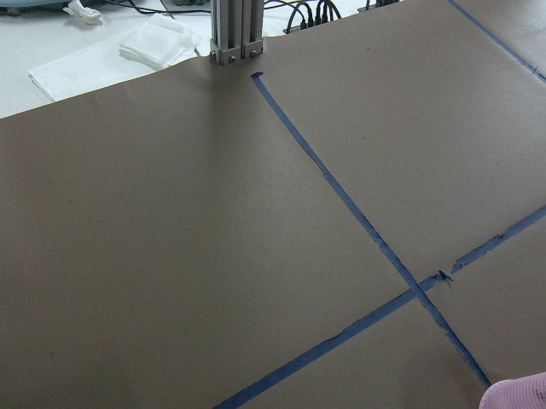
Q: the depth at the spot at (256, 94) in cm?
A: The spot at (256, 94) has a depth from the camera of 52.2 cm.
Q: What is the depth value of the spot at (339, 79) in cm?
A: Seen from the camera, the spot at (339, 79) lies at a depth of 55.1 cm.
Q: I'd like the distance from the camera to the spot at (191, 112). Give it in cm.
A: The spot at (191, 112) sits 49.5 cm from the camera.
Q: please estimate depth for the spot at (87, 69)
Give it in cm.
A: The estimated depth of the spot at (87, 69) from the camera is 65.9 cm.
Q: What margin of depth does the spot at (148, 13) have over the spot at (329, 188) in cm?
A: Relative to the spot at (329, 188), the spot at (148, 13) is further back by 29.4 cm.
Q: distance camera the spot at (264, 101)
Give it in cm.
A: The spot at (264, 101) appears at a camera distance of 51.6 cm.
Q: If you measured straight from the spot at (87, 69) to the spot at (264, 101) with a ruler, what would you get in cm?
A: The estimated distance from the spot at (264, 101) to the spot at (87, 69) is 34.3 cm.
